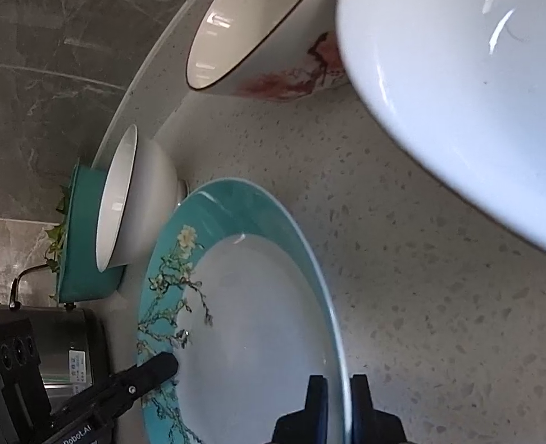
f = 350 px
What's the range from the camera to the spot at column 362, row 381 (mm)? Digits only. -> 96
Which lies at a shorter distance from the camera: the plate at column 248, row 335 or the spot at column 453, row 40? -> spot at column 453, row 40
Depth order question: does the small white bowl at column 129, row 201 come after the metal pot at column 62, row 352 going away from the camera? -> no
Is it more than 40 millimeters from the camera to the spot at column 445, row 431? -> yes
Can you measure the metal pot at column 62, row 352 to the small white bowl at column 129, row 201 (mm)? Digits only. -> 308
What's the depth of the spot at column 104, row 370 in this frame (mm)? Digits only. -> 413
